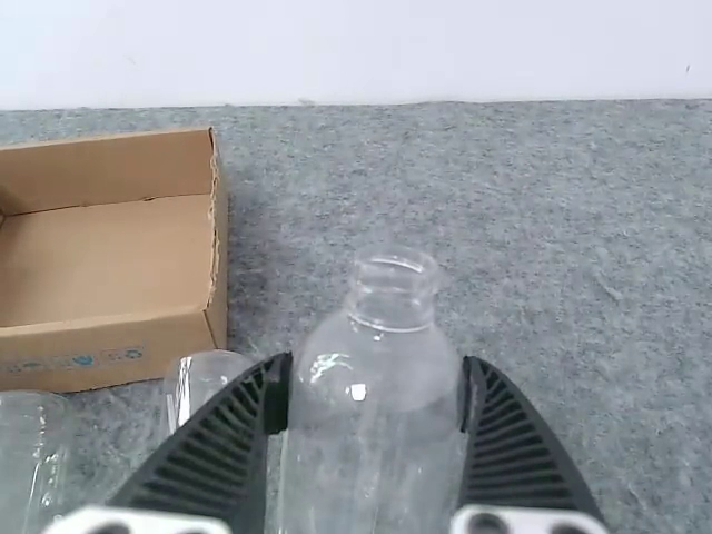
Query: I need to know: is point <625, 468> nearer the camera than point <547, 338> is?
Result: Yes.
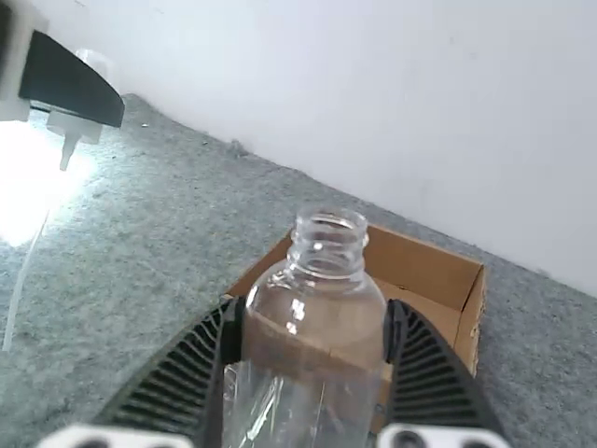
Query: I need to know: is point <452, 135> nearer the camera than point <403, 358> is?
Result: No.
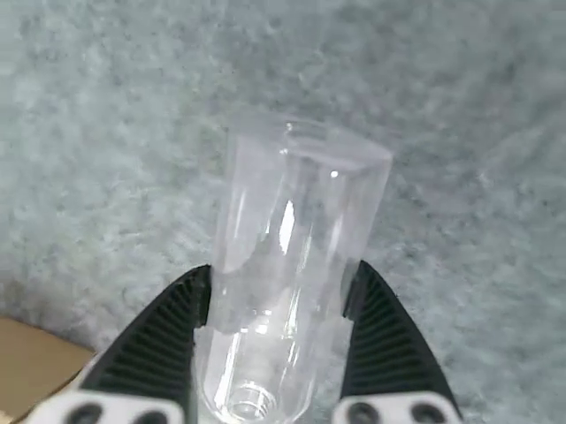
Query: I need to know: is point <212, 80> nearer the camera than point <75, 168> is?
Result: Yes.
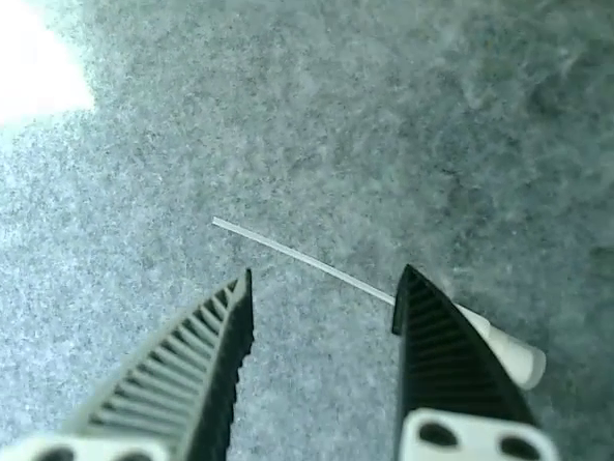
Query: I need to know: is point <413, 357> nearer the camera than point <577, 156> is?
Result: Yes.
